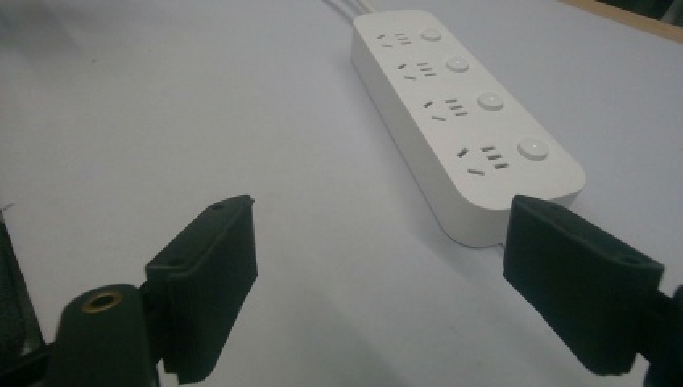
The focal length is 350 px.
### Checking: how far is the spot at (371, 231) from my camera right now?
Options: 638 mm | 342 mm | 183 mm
183 mm

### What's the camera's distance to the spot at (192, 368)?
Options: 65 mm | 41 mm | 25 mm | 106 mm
65 mm

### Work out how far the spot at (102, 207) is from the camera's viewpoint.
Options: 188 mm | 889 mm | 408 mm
188 mm

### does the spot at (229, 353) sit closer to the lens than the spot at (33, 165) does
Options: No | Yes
Yes

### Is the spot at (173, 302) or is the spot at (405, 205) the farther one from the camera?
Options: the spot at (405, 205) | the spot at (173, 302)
the spot at (405, 205)

